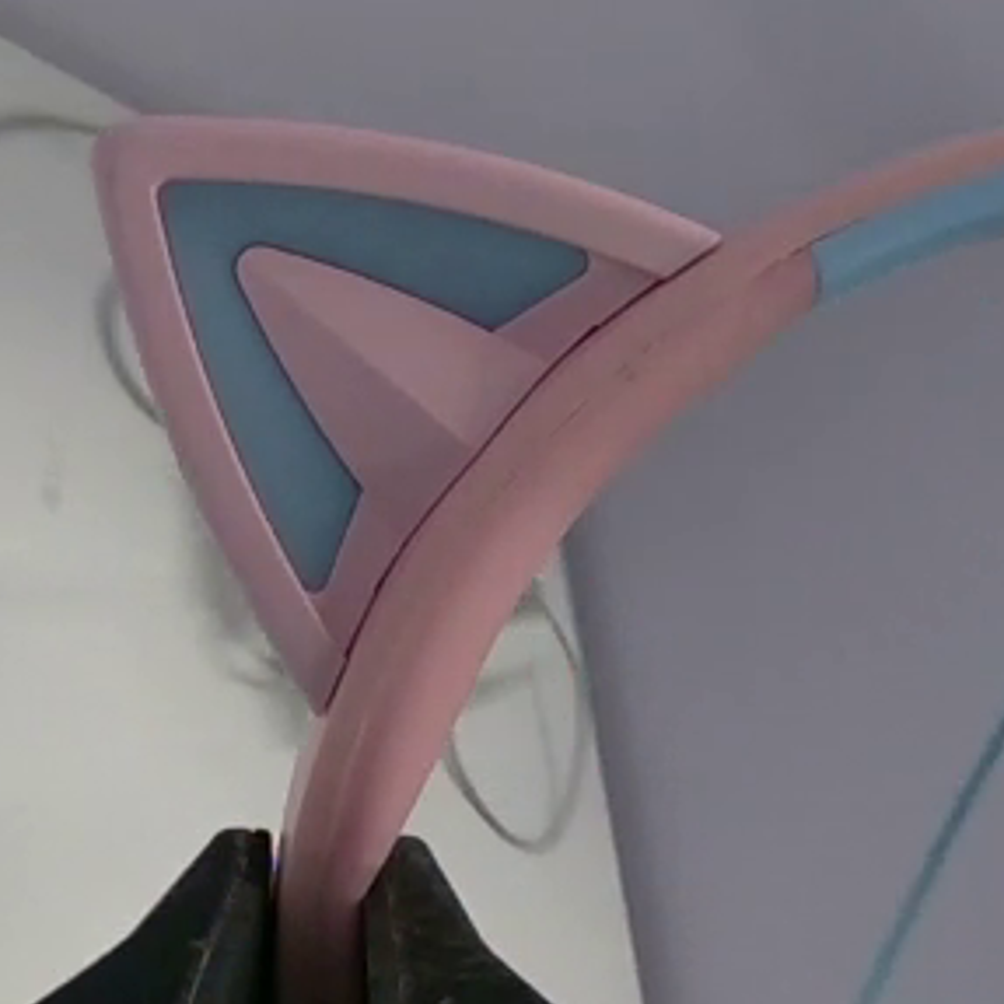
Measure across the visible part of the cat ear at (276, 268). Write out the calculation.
True size: about 4.0 cm
Edges: (113, 130), (481, 442)
Apparent size = sqrt((481 - 113)^2 + (442 - 130)^2) = 482 px
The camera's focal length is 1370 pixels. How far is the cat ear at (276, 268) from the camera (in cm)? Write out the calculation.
Distance from the camera = focal length * true size / apparent size = 1370 * 4.0 / 482 = 11.4 cm
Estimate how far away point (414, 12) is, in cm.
57.8
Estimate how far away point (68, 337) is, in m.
0.528
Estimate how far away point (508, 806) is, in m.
0.757
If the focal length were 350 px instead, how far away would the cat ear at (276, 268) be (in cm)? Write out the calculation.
Distance from the camera = focal length * true size / apparent size = 350 * 4.0 / 482 = 2.9 cm
